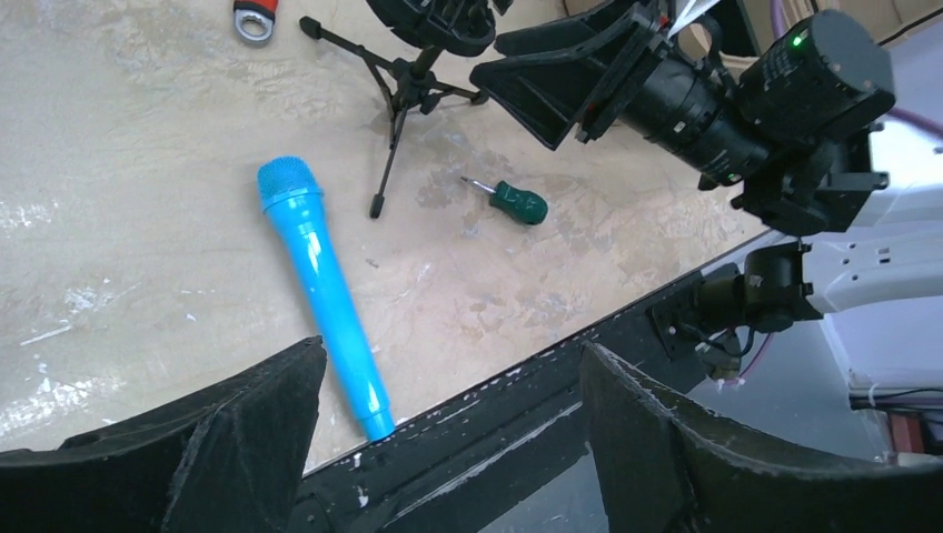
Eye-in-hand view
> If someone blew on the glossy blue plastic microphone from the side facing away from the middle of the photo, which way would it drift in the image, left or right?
Right.
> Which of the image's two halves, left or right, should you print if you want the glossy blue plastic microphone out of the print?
Right.
